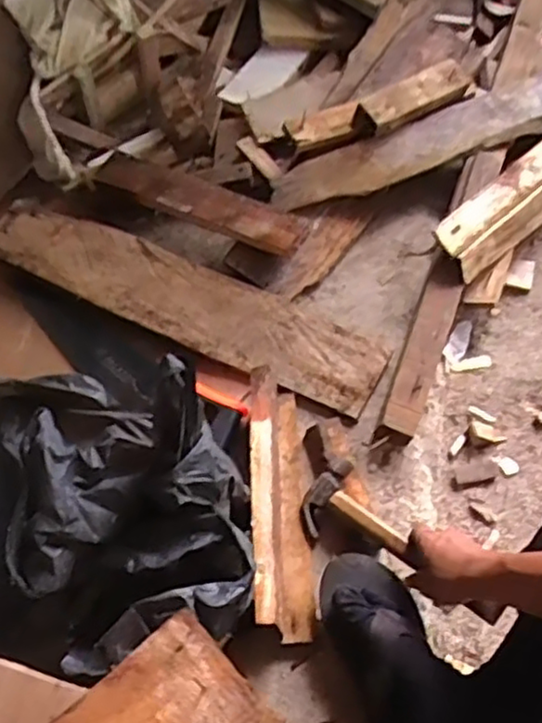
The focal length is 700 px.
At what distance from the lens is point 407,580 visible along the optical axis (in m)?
0.731

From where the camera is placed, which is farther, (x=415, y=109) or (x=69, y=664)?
(x=415, y=109)

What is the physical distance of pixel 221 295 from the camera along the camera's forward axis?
0.976 m

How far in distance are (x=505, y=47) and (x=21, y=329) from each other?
0.874 meters

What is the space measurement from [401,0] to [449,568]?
0.973m

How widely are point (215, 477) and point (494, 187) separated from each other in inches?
23.37

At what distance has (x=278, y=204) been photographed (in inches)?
39.93

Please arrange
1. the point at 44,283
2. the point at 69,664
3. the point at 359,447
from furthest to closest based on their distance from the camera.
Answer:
the point at 44,283, the point at 359,447, the point at 69,664

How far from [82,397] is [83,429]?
0.034m

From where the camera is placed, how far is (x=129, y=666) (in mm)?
486

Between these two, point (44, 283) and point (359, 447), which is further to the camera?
point (44, 283)

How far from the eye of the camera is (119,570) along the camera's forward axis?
64.7cm

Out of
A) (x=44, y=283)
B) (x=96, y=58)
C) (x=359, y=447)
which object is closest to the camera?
(x=359, y=447)

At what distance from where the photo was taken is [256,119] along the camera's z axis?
1138 millimetres

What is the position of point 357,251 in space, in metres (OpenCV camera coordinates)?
(0.123, -0.142, 1.037)

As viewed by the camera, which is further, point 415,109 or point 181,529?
point 415,109

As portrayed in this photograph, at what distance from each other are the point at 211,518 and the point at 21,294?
0.499m

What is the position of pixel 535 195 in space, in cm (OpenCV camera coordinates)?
(35.7, -20.9, 100.3)

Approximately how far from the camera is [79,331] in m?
0.968

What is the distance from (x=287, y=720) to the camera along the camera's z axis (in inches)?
26.38

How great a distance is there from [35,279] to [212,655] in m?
0.665

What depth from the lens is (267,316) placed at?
3.112 ft

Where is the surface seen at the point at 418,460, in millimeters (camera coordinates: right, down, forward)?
(183, 129, 858)
